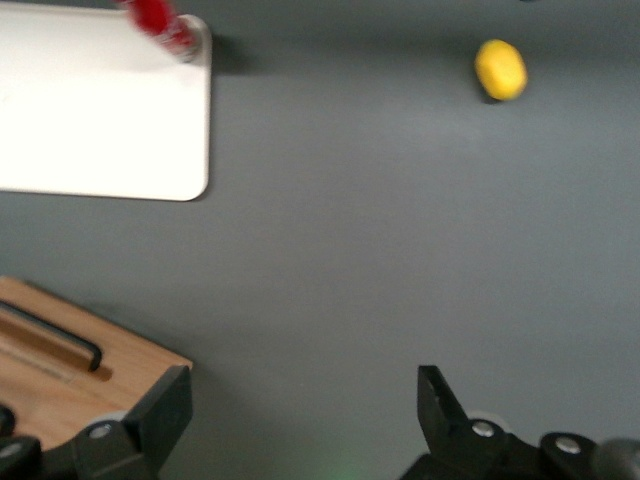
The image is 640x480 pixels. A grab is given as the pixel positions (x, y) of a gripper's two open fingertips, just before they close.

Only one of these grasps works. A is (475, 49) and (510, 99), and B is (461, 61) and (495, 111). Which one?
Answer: A

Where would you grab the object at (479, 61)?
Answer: [[470, 82], [523, 61]]

